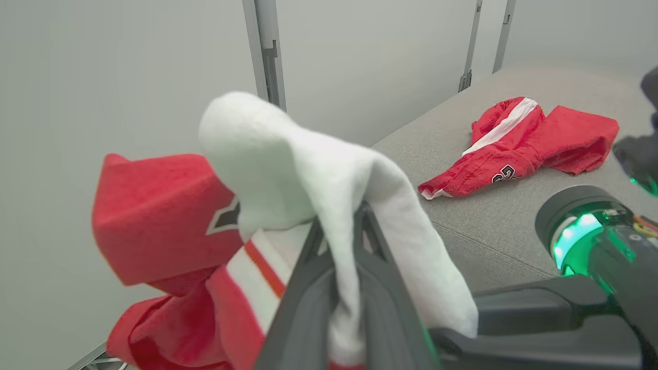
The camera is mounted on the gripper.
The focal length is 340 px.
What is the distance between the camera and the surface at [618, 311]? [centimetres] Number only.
10.6
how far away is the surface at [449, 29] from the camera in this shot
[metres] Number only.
1.237
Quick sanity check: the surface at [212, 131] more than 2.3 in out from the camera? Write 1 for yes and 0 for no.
1
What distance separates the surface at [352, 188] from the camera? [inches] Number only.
3.2
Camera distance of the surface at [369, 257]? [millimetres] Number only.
79
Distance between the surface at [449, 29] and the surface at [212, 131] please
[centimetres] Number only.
137.6
